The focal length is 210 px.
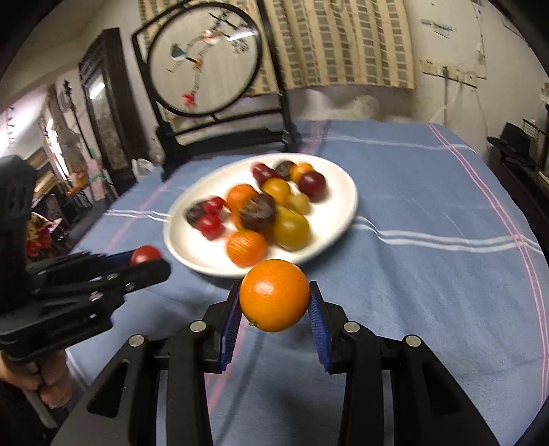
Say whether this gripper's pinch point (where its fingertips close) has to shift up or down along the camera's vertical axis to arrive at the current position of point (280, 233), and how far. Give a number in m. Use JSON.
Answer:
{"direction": "up", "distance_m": 0.036}

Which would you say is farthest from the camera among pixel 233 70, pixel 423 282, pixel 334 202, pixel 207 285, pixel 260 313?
pixel 233 70

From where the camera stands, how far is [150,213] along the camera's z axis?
0.38 m

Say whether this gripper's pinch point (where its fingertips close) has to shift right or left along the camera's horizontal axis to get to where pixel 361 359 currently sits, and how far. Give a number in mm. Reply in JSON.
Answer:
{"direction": "right", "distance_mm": 28}

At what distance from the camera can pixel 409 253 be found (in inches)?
7.62

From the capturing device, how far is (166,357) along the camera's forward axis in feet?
0.20

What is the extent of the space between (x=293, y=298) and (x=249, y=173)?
0.30m

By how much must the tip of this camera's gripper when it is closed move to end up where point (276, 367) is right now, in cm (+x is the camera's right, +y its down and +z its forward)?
(0.0, 7.1, 1.5)

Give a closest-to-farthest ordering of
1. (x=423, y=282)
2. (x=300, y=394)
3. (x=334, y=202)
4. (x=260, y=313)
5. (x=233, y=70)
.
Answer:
(x=260, y=313)
(x=300, y=394)
(x=423, y=282)
(x=334, y=202)
(x=233, y=70)

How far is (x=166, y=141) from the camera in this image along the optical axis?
488 millimetres

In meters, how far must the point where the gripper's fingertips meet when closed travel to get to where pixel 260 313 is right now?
0.03

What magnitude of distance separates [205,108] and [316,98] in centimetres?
73.7

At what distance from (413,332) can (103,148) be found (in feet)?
7.08

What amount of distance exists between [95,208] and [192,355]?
2268 mm

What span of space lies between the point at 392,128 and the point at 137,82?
1.69m

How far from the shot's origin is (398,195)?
10.51 inches

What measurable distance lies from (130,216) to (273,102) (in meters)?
0.90

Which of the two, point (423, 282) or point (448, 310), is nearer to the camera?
point (448, 310)

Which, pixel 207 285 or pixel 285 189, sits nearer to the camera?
pixel 207 285

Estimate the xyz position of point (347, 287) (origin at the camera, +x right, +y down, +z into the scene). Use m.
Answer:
(0.066, 0.050, 0.184)

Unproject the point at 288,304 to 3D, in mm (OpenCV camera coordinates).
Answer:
(6, 34, 97)

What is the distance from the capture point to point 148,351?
61mm

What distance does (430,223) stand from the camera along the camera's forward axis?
215mm

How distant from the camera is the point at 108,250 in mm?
315

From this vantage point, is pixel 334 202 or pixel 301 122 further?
pixel 301 122

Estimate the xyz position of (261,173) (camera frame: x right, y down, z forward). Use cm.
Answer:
(-2.1, -8.9, 30.4)

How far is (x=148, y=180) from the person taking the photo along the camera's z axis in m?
0.53
